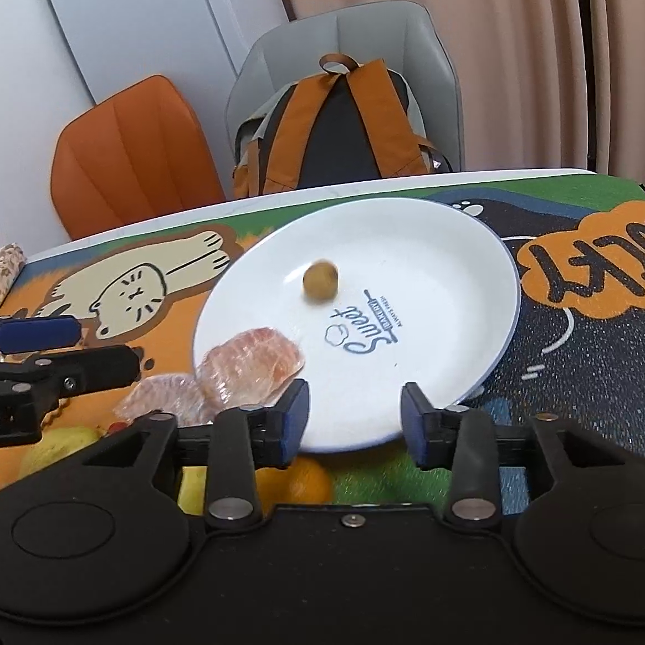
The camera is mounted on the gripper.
Input: How far should the jaws open to grab the small brown round fruit at <321, 278>? (Unit: inches)
Output: 1.0
Input: If you measured straight from the small brown round fruit at <321, 278> to the white plate at <425, 308> with a ruler, what would you get? (Unit: inches)
Output: 3.0
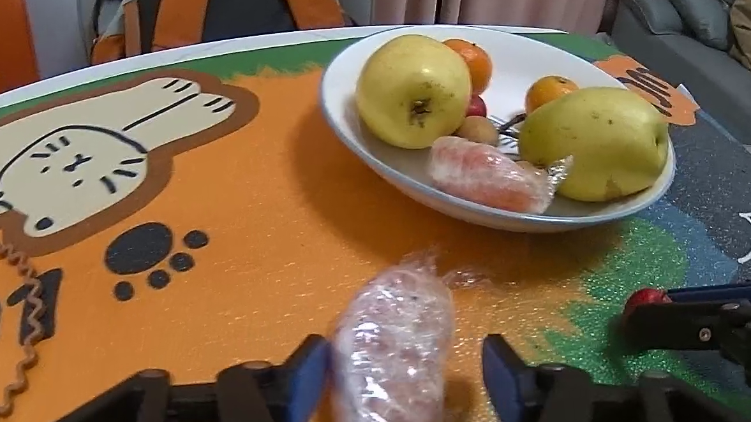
Input: How far should the jaws open to grab the plastic-wrapped pink fruit at <469, 171>? (Unit: inches)
Output: 0.9
Input: If you measured straight from the plastic-wrapped pink fruit at <469, 171> to the white plate at <523, 61> with a ruler, what would you get? (Unit: inches)
Output: 7.0
